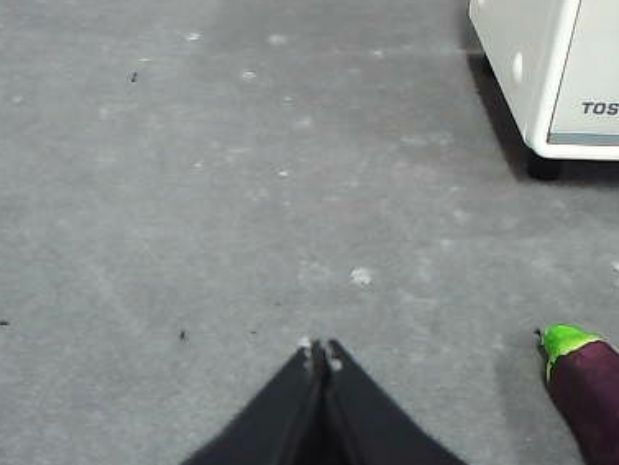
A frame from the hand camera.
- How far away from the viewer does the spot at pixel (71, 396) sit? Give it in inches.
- 11 inches
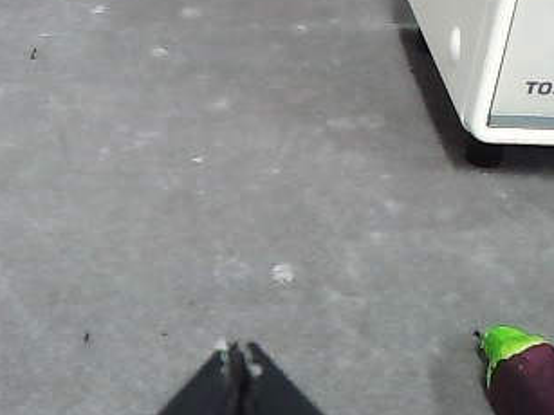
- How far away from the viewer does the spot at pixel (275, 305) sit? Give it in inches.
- 13 inches
